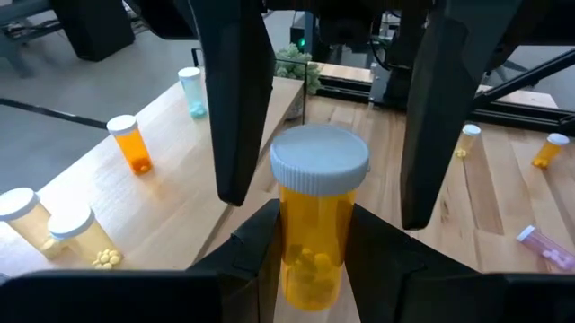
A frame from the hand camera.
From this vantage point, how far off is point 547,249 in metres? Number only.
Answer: 0.394
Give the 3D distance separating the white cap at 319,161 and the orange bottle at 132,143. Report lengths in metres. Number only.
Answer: 0.266
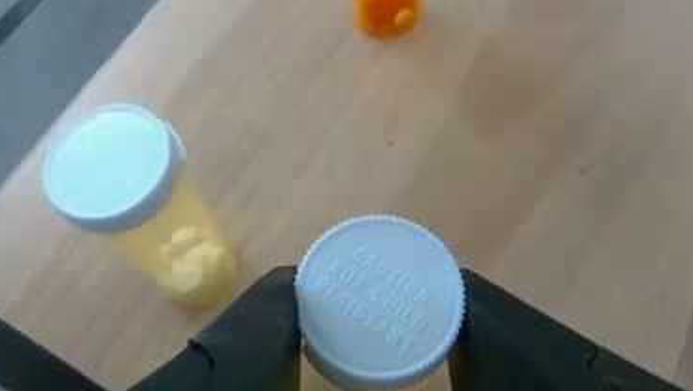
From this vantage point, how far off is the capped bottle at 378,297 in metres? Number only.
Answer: 0.094
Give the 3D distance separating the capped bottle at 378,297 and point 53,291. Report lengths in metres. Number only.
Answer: 0.118
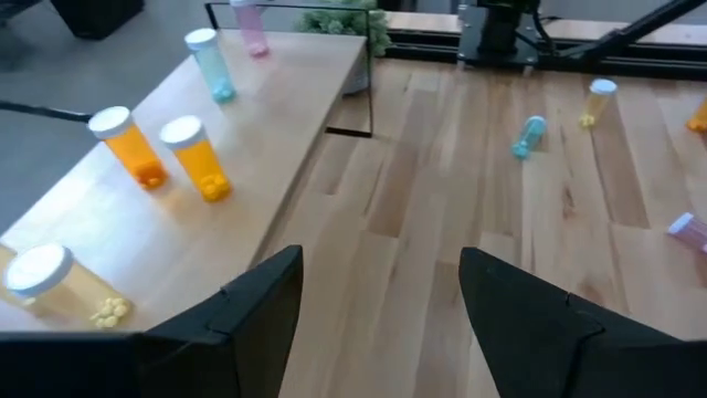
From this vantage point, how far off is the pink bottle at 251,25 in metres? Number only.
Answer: 0.378
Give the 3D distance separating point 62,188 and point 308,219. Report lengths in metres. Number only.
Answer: 0.234
